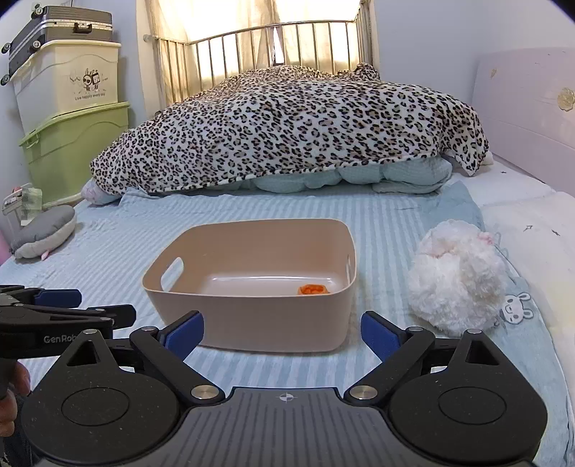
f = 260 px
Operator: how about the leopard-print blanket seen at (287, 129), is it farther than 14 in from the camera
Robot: yep
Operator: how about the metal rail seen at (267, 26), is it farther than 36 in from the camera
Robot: yep
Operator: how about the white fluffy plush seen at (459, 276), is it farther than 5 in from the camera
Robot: yep
